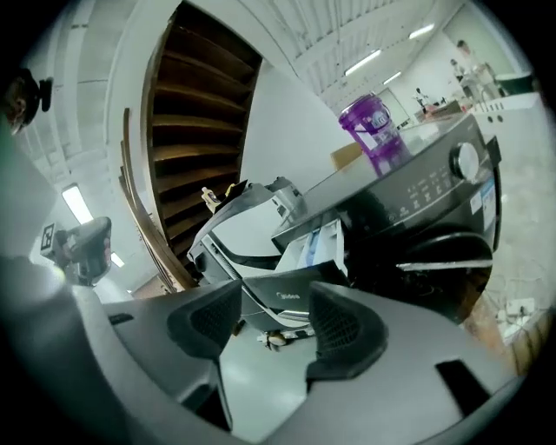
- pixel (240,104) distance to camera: 138 centimeters
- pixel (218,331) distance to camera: 6 centimeters
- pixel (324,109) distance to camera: 122 centimeters
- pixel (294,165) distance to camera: 160 centimeters
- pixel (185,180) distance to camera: 116 centimeters
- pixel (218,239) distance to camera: 64 centimeters
